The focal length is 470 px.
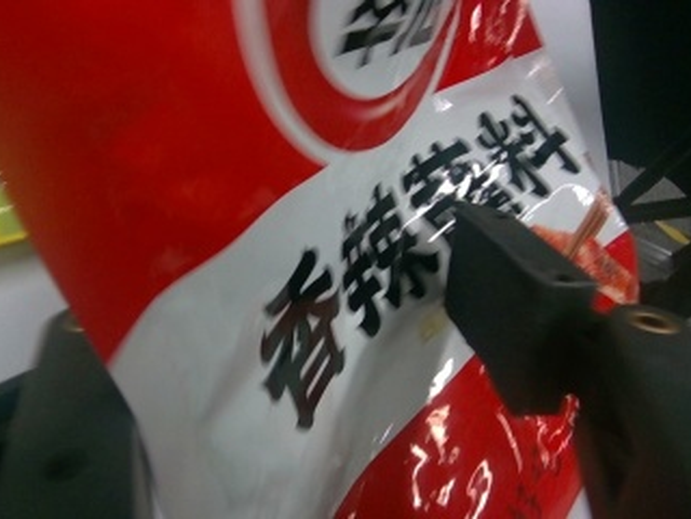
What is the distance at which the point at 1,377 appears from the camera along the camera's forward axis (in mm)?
111

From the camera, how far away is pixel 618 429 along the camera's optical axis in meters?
0.067

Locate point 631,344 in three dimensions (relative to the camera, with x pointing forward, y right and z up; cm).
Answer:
(7.1, 4.1, -1.2)

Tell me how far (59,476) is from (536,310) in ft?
0.233

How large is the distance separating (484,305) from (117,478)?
0.224 feet

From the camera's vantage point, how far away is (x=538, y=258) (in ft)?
0.278

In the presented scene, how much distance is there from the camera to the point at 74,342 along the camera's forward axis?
0.067 metres

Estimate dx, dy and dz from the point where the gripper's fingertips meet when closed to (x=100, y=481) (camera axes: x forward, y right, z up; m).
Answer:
(-0.060, -0.022, -0.028)

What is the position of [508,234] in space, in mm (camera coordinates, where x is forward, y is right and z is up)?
(92, 31, 5)

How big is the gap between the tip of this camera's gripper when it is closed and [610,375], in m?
0.060

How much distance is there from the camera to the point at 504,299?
0.086 metres

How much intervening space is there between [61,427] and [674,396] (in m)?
0.076

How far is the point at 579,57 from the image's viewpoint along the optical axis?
33.7 centimetres

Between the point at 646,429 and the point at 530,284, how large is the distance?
1.05 inches

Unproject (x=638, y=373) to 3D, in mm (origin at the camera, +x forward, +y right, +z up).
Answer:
(66, 39, -15)

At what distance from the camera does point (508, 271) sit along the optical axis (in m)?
0.085

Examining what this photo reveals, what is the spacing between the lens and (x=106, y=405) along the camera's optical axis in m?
0.057

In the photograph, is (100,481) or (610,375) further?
(610,375)

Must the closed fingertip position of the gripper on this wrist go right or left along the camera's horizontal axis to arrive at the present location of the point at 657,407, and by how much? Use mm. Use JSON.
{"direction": "right", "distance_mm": 42}

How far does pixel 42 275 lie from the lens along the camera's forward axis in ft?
0.423
